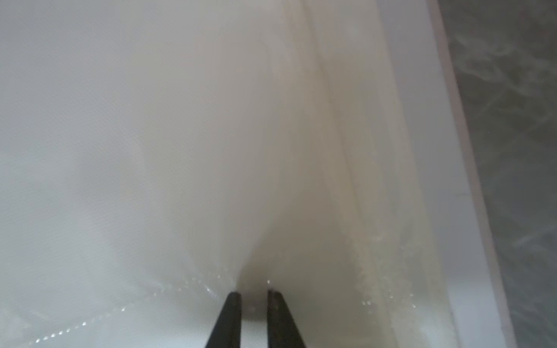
Q1. Tell me the distance from the camera to point x=543, y=7.
A1. 9.9 cm.

Q2. How far into the scene is point x=253, y=222, counting from the camera?
A2. 10.3 cm.

Q3. For this image, determine the depth of point x=373, y=54.
A3. 10.0 cm.

Q4. the depth at point x=209, y=203?
A4. 10.0 cm.

Q5. Point x=510, y=200 closer than 20 cm to the lens? Reply YES or NO.
A5. YES.

Q6. I want to know how far point x=132, y=277 is from the camera.
A6. 9.9 cm.

Q7. Measure the straight-line distance from point x=132, y=277 to point x=373, y=54.
A7. 12.5 cm.

